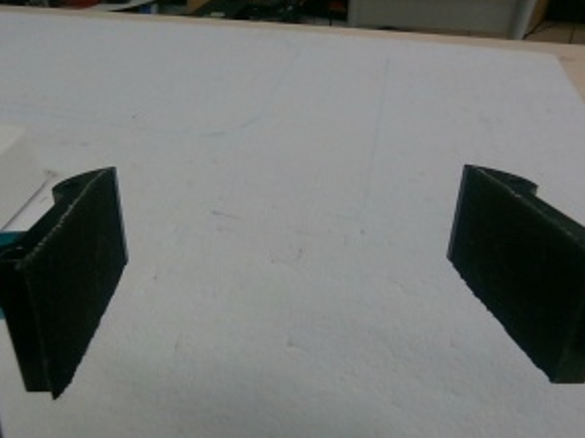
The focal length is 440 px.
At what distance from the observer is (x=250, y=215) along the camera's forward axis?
196mm

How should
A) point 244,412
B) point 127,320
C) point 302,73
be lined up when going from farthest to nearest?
point 302,73, point 127,320, point 244,412

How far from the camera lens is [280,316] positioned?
15.4 centimetres

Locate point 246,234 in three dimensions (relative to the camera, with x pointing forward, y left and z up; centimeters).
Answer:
(18.7, 2.0, -0.6)

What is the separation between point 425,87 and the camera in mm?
307

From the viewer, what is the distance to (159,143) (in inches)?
9.52

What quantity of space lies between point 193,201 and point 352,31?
10.88 inches

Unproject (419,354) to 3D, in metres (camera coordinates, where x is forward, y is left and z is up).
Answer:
(0.145, -0.040, -0.044)

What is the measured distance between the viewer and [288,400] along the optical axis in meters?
0.13

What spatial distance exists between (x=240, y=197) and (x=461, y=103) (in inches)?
6.64

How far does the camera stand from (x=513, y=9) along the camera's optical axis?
1.59m

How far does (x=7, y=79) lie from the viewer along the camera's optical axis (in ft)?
1.02

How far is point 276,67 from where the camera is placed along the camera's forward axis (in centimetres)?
33.2

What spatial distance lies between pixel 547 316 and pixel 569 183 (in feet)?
0.56

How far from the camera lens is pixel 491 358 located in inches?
5.74

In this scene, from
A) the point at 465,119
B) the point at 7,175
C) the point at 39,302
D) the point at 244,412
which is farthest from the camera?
the point at 465,119

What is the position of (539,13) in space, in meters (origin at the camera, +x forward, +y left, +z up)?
(2.015, -1.082, 0.910)

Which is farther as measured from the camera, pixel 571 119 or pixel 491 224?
pixel 571 119

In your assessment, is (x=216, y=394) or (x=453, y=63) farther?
(x=453, y=63)

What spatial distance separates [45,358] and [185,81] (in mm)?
273

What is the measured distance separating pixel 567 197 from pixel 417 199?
70 millimetres

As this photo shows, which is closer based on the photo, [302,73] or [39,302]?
[39,302]

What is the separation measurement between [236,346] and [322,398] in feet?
0.11
